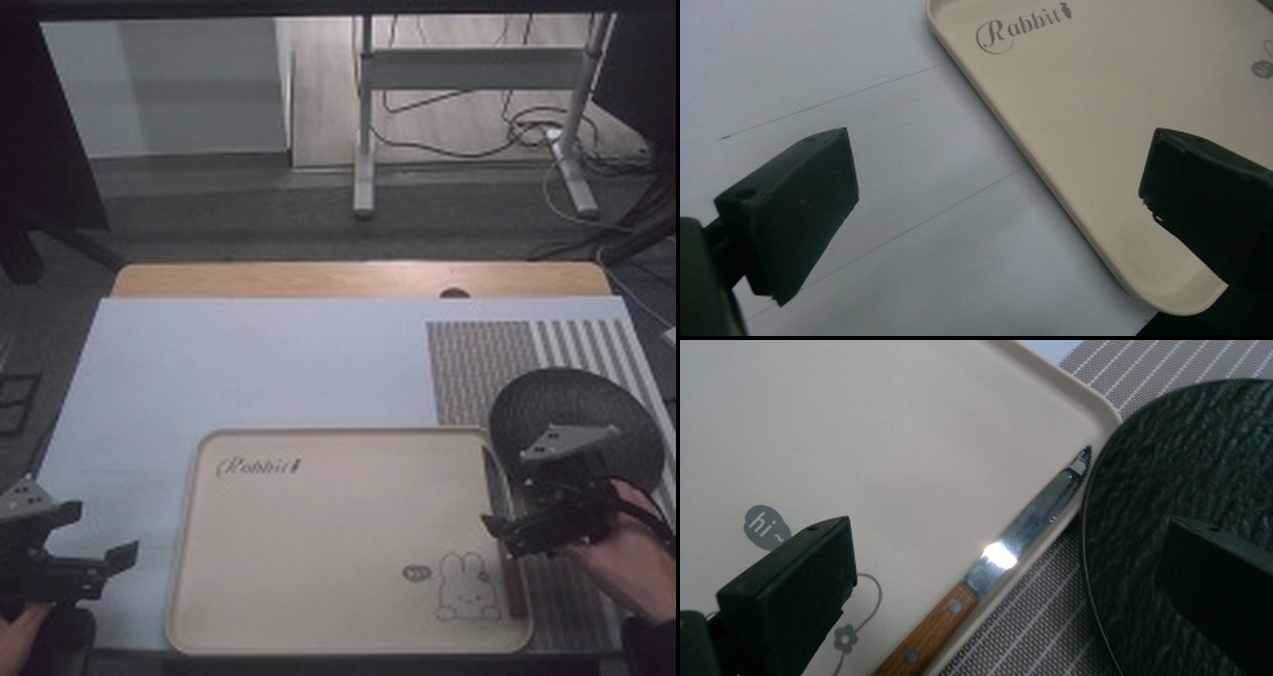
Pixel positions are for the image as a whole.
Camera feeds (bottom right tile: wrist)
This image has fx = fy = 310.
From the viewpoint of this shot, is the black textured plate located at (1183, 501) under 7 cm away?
nope
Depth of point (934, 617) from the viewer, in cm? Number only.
14.1
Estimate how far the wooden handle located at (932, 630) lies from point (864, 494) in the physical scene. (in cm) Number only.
8.1
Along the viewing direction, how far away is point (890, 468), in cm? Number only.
17.3
